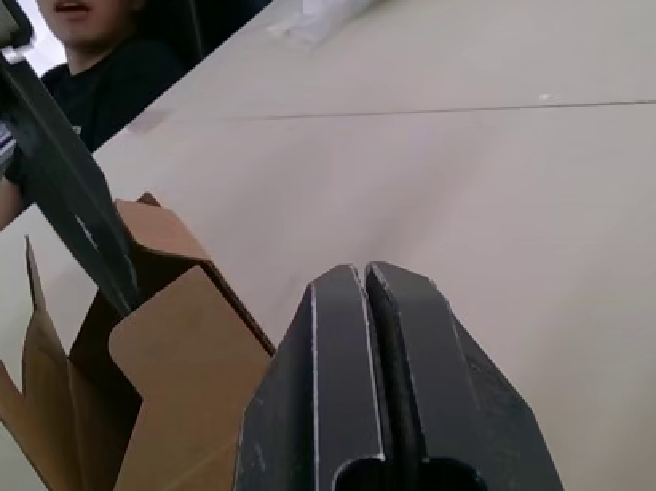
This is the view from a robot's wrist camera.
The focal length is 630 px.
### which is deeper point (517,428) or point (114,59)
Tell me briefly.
Point (114,59), I'd say.

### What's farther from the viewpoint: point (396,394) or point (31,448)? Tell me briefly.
Point (31,448) is the farther one.

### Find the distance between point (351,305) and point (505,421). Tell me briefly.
Straight line: 2.4 centimetres.

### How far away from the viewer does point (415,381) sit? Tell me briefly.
6.7 centimetres, roughly.

